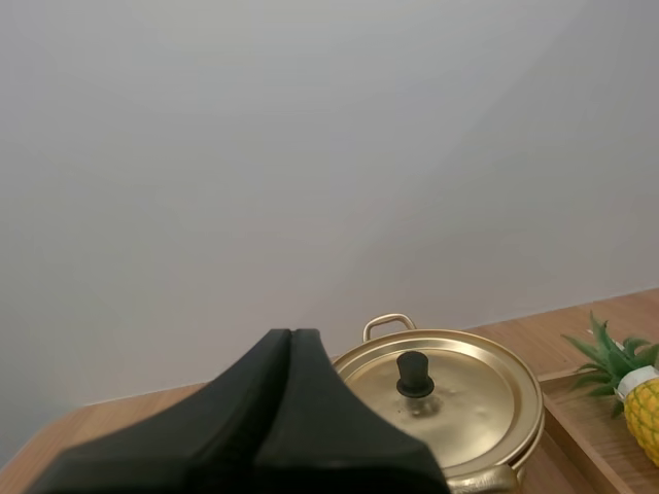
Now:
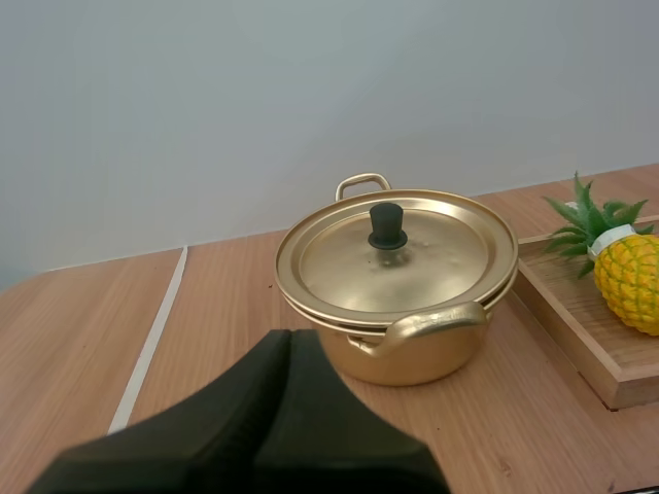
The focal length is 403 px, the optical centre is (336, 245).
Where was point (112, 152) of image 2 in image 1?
[160, 294]
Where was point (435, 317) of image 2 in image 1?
[466, 483]
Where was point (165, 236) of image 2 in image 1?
[200, 369]
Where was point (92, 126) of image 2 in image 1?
[144, 272]
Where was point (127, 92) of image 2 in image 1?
[177, 243]
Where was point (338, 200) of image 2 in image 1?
[365, 341]
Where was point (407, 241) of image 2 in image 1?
[434, 388]
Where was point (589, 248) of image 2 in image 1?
[615, 390]
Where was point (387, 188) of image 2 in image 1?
[412, 328]
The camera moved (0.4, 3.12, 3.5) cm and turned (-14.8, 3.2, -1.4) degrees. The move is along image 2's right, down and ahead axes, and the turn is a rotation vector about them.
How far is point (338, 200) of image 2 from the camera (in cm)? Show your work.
Same point in image 1: (365, 341)
Lens distortion: small
With the camera's turn undone = (365, 341) rotated by (14.8, -3.2, 1.4) degrees = (341, 235)
Shift in y = 235 − 200 = 35 px
Pixels from centre = 235 − 245 = -10 px
Depth = (focal length × move down − pixels from centre × move ahead) ÷ shift = (403 × 3.12 − (-10) × 3.5) ÷ 35 = (1257.36 − (-35)) ÷ 35 = 1292.36 ÷ 35 = 36.9 cm
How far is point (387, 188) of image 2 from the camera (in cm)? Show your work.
Same point in image 1: (412, 328)
Lens distortion: small
With the camera's turn undone = (412, 328) rotated by (14.8, -3.2, 1.4) degrees = (387, 224)
Shift in y = 224 − 188 = 36 px
Pixels from centre = 224 − 245 = -21 px
Depth = (focal length × move down − pixels from centre × move ahead) ÷ shift = (403 × 3.12 − (-21) × 3.5) ÷ 36 = (1257.36 − (-73.5)) ÷ 36 = 1330.86 ÷ 36 = 37.0 cm
